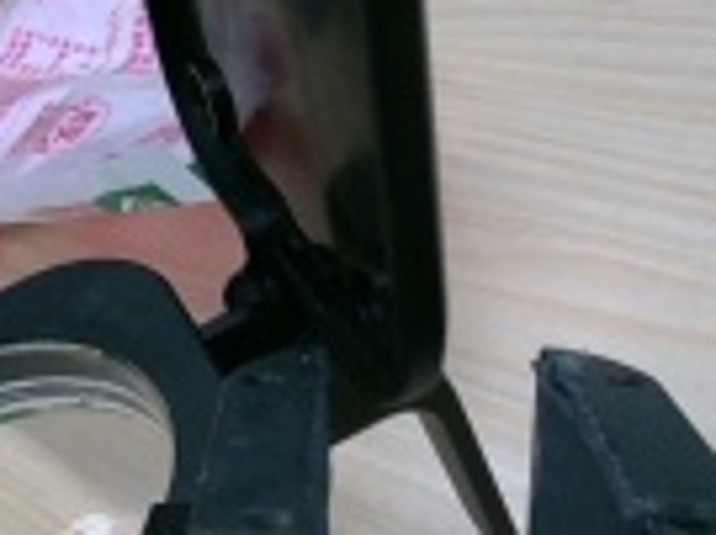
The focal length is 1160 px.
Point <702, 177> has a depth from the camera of 28 centimetres.
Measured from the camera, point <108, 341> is 15 centimetres away.
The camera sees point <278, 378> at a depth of 10 centimetres.
